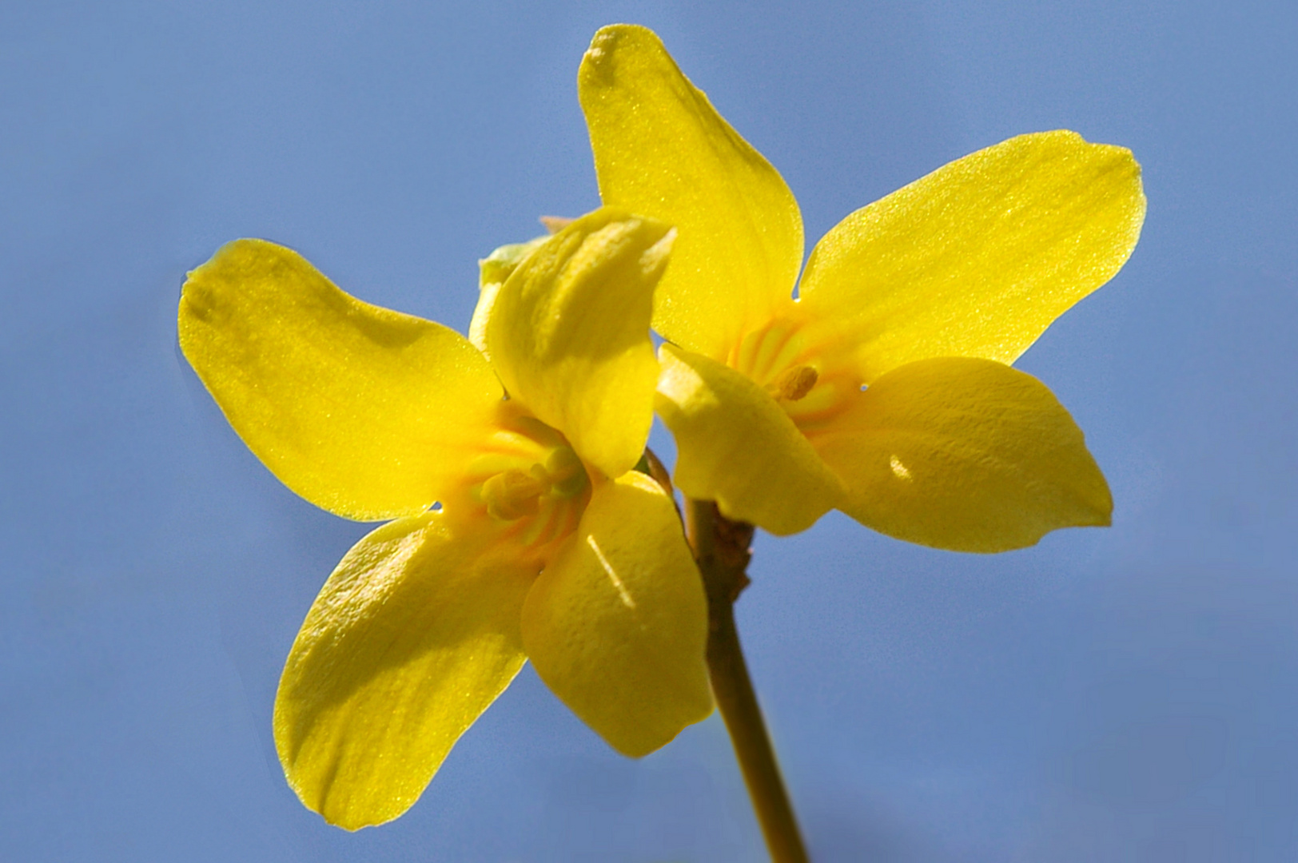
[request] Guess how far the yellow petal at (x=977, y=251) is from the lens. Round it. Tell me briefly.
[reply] It's 0.08 metres away.
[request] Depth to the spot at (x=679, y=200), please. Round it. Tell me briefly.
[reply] I'd say 0.08 metres.
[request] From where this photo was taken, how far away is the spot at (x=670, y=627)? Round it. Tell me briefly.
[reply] The camera is 0.07 metres from the spot at (x=670, y=627).
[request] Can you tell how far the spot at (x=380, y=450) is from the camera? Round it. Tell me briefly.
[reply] Around 0.08 metres.
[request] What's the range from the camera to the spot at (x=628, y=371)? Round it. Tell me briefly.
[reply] The spot at (x=628, y=371) sits about 0.07 metres away.
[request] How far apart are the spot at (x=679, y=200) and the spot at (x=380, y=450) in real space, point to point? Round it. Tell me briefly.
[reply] Roughly 0.02 metres.
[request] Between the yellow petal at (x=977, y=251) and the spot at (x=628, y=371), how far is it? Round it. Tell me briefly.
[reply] Roughly 0.02 metres in a straight line.
